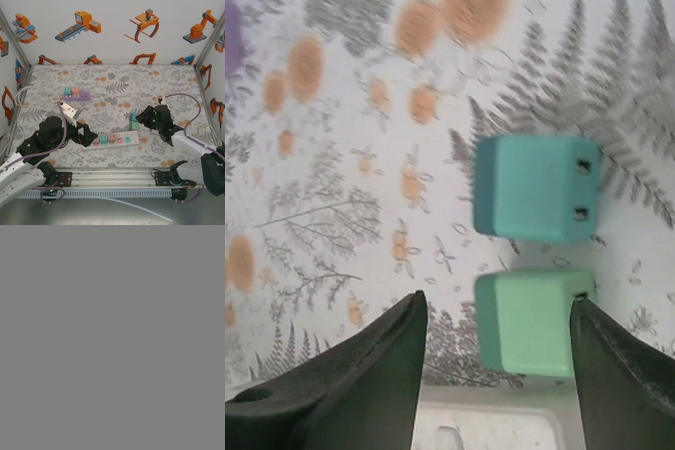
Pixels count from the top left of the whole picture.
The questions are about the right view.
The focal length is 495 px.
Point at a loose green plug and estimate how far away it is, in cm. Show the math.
Pixel: (532, 320)
Opposite edges: (534, 270), (534, 375)
Apparent size = 375 − 270 = 105 px
Real size ≈ 4.1 cm
Depth = focal length × real size ÷ apparent size = 495 × 4.1 ÷ 105 = 19.3 cm
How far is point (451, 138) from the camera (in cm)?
24.6
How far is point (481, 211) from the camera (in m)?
0.202
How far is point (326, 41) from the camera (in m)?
0.304
